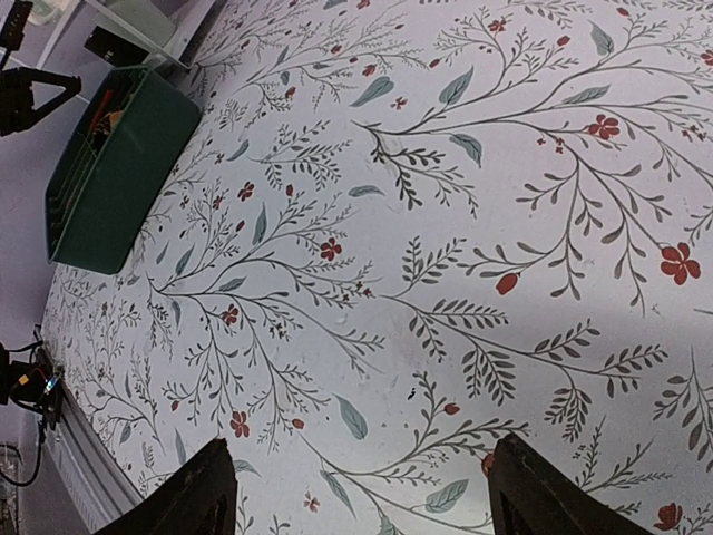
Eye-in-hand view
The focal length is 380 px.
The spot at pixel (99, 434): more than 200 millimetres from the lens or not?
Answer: Yes
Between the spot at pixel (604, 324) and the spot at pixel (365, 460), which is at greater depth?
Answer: The spot at pixel (365, 460)
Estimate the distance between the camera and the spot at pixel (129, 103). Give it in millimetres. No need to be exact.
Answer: ~305 millimetres
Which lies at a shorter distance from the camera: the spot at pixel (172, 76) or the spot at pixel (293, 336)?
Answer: The spot at pixel (293, 336)
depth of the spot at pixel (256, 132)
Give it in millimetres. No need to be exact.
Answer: ~298 millimetres
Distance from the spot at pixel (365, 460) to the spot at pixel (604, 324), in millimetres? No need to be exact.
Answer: ~125 millimetres
